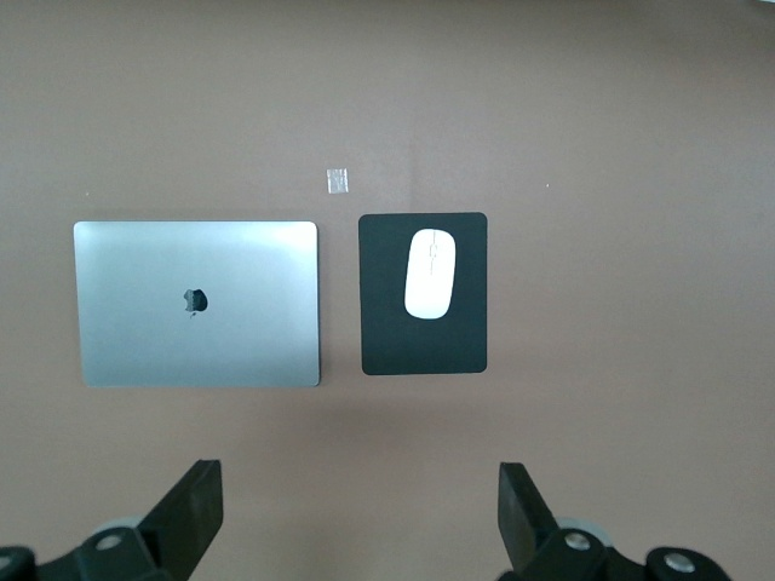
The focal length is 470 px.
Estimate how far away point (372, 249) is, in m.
0.595
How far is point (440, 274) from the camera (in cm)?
59.9
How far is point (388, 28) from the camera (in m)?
0.568
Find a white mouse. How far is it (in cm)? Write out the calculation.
Location: (431, 251)
Endpoints: (426, 319), (434, 230)
Size in pixels = sqrt((434 - 426)^2 + (319 - 230)^2) = 89 px
True size ≈ 11.4 cm
Depth = focal length * true size / size in pixels = 470 * 11.4 / 89 = 60.2 cm
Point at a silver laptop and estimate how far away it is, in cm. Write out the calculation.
Location: (189, 303)
Endpoints: (78, 303), (317, 303)
Size in pixels = 317 - 78 = 239 px
True size ≈ 30.4 cm
Depth = focal length * true size / size in pixels = 470 * 30.4 / 239 = 59.8 cm
